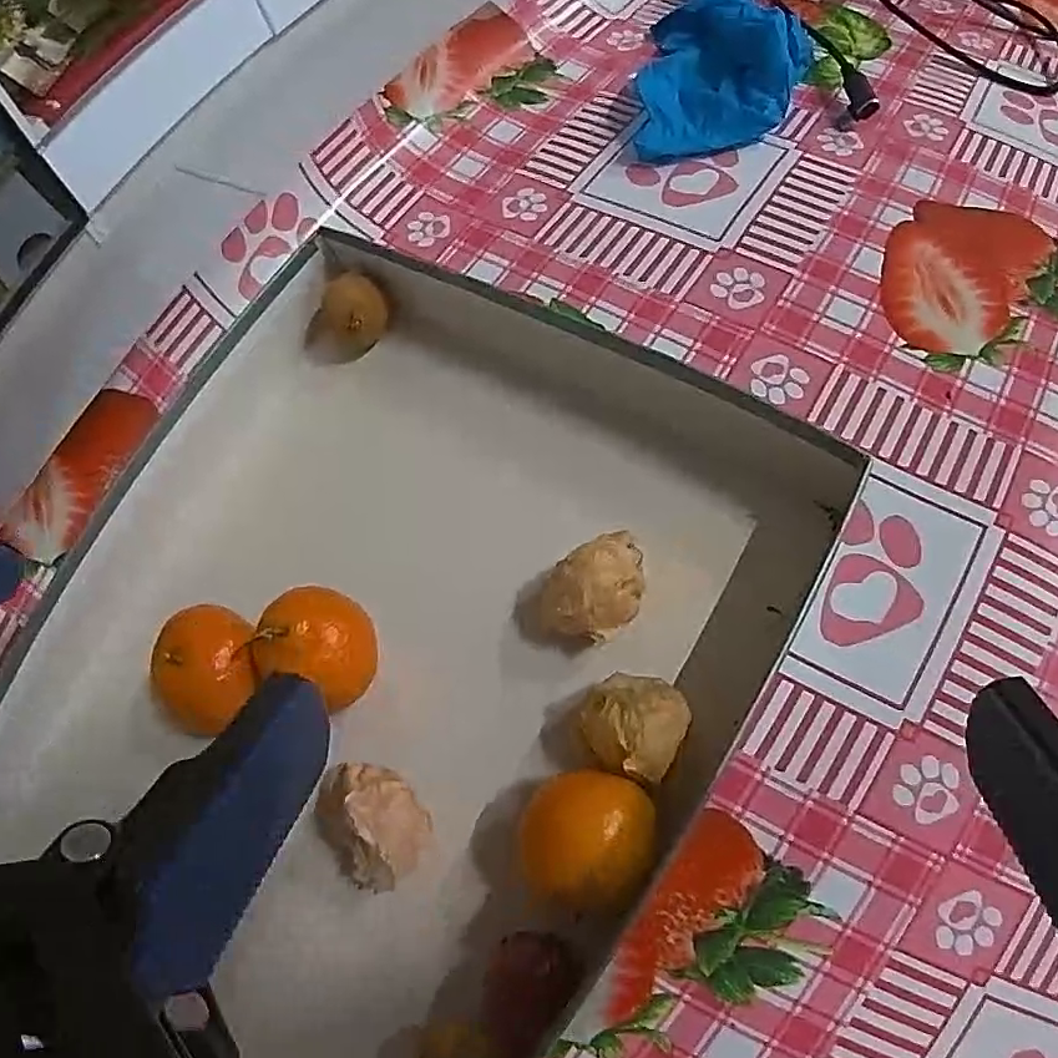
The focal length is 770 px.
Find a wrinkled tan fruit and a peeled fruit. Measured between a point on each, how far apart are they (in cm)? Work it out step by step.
Wrinkled tan fruit: pixel (354, 312), depth: about 24.9 cm
Peeled fruit: pixel (631, 717), depth: about 17.6 cm
Offset across the image: about 14.8 cm
Depth offset = 24.9 - 17.6 = 7.3 cm
Total distance = sqrt(offset across the image^2 + depth offset^2) = sqrt(14.8^2 + 7.3^2) = 16.5 cm
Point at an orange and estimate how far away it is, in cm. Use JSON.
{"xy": [588, 824], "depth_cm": 16.0}
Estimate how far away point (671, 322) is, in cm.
26.2
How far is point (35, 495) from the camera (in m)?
0.221
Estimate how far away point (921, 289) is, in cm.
25.7
